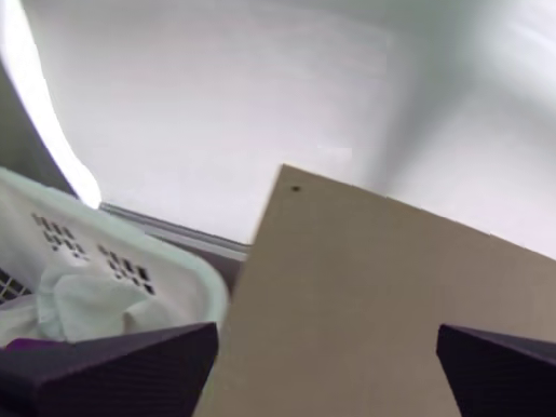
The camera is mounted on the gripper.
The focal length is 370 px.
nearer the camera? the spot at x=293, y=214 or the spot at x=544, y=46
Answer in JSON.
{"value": "spot at x=544, y=46"}
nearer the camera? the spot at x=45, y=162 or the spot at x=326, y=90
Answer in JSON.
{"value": "spot at x=326, y=90"}
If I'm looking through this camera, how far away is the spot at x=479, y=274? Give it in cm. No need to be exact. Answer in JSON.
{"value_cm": 35}
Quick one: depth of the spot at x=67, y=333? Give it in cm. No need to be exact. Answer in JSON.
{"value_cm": 39}
